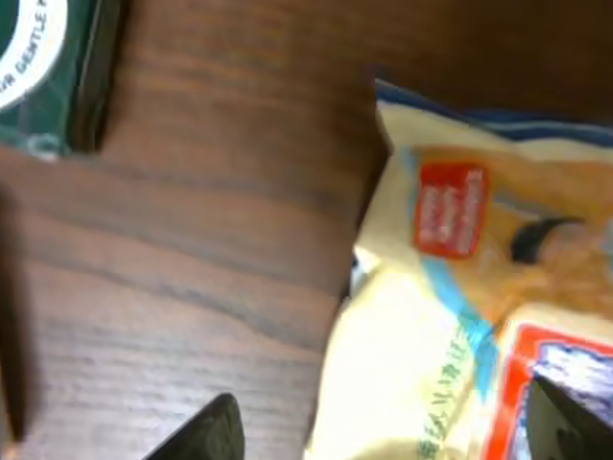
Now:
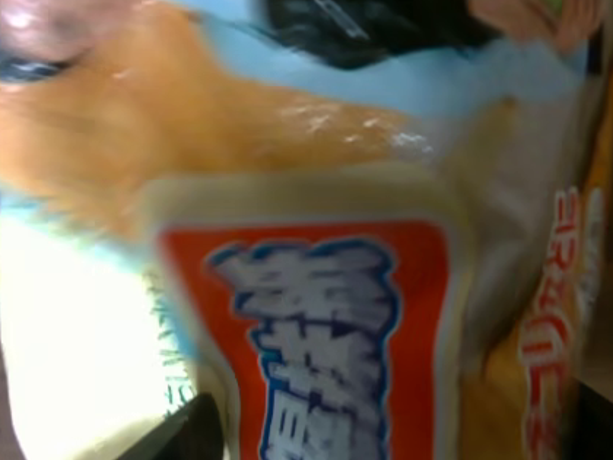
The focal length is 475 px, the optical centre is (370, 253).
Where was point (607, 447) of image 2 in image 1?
on the gripper
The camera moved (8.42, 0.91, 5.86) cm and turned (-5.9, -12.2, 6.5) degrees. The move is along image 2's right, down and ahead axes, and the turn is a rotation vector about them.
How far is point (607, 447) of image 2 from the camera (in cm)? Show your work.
Same point in image 1: it moves with the camera, so can't triangulate
Depth ≈ 7.3 cm
